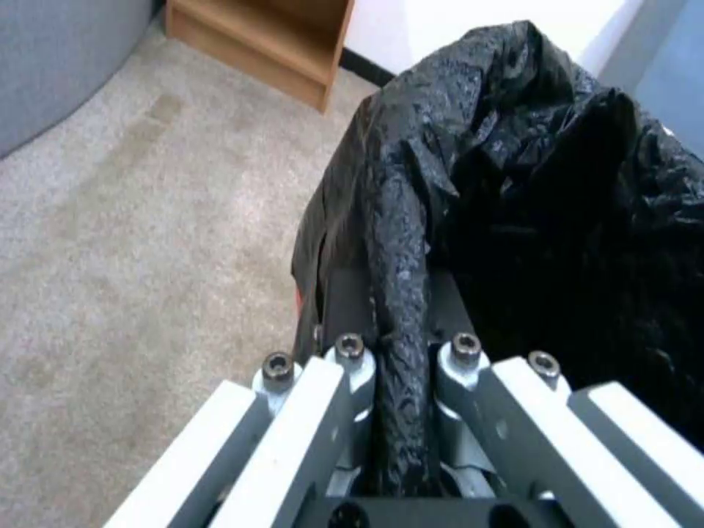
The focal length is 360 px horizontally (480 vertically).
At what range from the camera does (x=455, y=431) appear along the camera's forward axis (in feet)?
0.297

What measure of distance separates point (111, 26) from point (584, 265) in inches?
29.64

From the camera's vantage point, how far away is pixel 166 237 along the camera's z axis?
0.494 metres

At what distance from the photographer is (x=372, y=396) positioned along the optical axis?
0.089 m

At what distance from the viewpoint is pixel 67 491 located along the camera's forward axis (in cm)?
30.0

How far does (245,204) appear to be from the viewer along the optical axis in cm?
59.7

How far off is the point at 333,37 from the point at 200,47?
39.5 centimetres

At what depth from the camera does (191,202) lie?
552mm

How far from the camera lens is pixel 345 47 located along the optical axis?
3.734ft

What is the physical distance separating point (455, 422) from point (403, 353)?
1.8 cm

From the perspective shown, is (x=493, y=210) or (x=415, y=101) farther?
(x=493, y=210)

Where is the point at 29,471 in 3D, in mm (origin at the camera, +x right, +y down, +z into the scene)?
(-272, 132, 298)

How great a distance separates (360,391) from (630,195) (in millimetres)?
170

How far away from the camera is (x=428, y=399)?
0.089 m

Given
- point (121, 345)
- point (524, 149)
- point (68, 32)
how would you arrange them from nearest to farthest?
1. point (524, 149)
2. point (121, 345)
3. point (68, 32)

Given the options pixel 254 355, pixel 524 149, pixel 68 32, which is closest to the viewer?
pixel 524 149

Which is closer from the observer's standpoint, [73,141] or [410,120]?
[410,120]

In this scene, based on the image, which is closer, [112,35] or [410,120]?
[410,120]

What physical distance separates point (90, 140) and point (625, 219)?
0.661 meters

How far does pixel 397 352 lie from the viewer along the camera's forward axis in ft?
0.302

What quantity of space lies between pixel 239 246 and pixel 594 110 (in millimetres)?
467

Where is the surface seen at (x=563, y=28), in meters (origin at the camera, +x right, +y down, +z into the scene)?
(0.649, -0.539, 1.097)

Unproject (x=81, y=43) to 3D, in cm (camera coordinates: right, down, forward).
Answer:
(-41.2, -24.8, 53.8)
